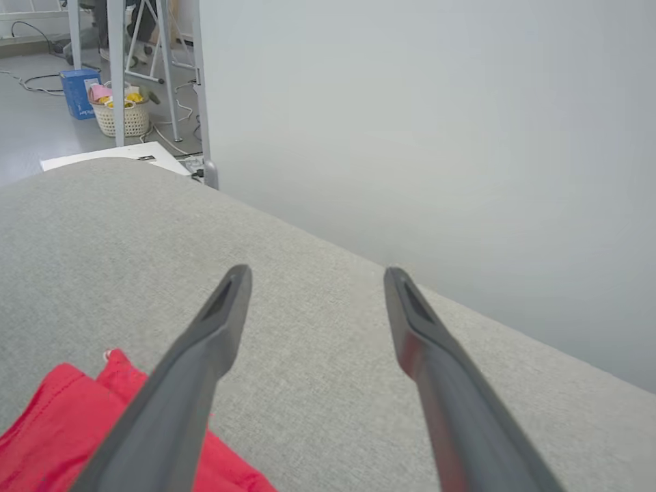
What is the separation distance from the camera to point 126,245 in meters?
0.355

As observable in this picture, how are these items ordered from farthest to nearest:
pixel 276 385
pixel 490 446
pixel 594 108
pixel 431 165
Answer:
1. pixel 431 165
2. pixel 594 108
3. pixel 276 385
4. pixel 490 446

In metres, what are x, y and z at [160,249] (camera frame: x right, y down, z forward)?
(-0.187, 0.004, 0.361)

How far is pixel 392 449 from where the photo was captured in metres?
0.242

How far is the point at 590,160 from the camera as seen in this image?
378 mm

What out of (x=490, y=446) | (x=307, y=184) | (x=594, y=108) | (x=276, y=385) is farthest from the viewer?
(x=307, y=184)

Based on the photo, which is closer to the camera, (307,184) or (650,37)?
(650,37)

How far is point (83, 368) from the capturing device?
9.70 inches

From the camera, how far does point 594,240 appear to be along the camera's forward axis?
413 millimetres

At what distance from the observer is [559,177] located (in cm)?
40.1

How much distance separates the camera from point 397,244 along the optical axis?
55.0 centimetres

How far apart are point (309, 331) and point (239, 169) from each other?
0.432 metres

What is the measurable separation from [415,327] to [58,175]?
1.782 feet

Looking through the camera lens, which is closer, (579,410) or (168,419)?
(168,419)

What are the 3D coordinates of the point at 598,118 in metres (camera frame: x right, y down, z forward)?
(0.281, -0.133, 0.357)

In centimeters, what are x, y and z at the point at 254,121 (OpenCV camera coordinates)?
(-12.9, -21.8, 57.9)

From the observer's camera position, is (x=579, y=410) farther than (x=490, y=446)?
Yes

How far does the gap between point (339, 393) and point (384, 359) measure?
0.173ft

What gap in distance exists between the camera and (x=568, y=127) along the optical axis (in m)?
0.374

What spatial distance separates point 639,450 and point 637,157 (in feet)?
0.918

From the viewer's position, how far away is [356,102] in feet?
1.561

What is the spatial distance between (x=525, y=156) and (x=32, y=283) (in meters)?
0.543

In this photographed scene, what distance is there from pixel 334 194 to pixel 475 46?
0.278 m
